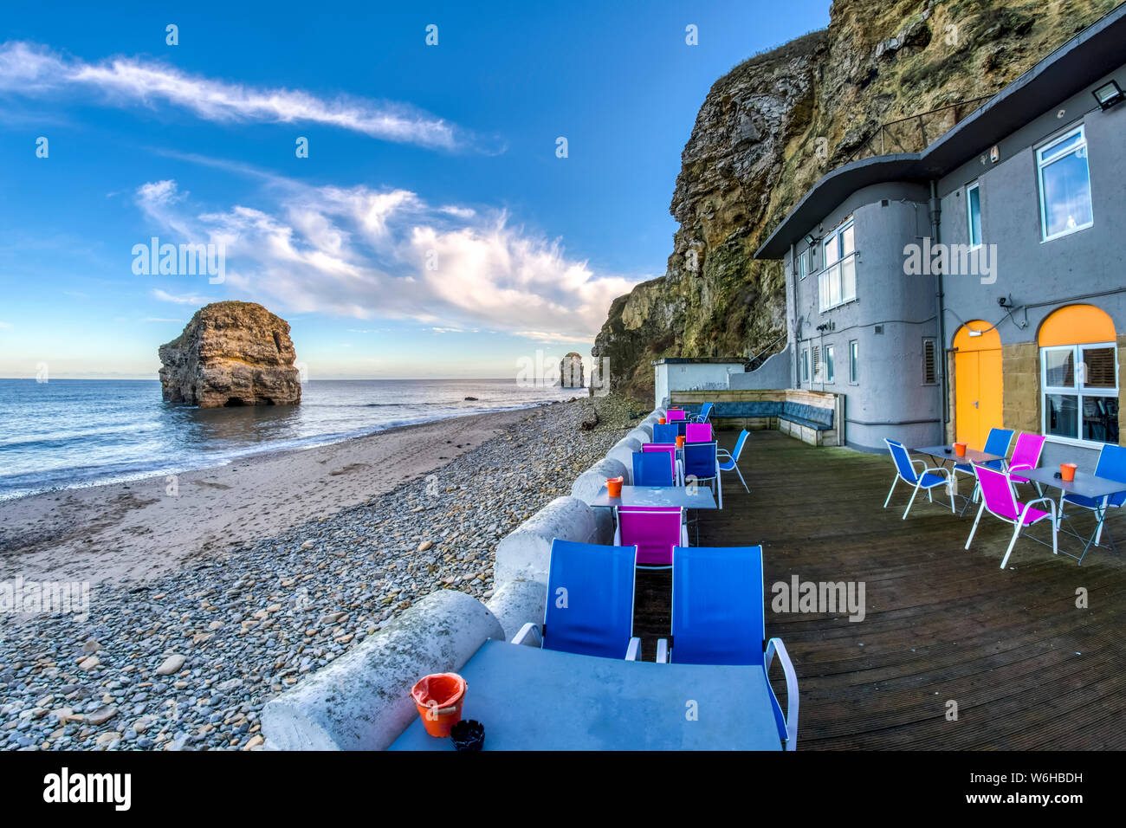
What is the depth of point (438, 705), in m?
1.72
